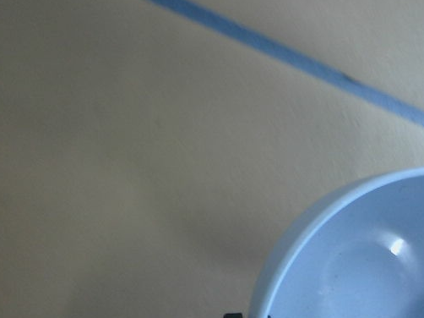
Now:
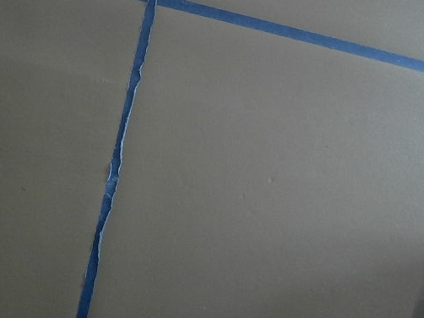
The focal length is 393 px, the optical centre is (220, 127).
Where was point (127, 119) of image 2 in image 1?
out of view
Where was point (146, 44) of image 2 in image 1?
out of view
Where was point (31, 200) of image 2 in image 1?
out of view
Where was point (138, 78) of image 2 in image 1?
out of view
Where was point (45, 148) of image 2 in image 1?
out of view
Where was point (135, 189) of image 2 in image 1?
out of view
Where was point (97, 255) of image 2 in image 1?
out of view
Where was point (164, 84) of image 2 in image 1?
out of view
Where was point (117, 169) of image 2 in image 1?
out of view
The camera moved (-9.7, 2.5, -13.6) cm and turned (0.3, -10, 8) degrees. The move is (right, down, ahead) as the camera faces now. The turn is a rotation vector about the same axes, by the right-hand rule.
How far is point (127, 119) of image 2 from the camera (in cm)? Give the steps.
In image 1: out of view, so can't triangulate
Estimated depth: about 35.1 cm
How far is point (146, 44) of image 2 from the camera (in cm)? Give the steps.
In image 1: out of view, so can't triangulate
Estimated depth: about 35.0 cm
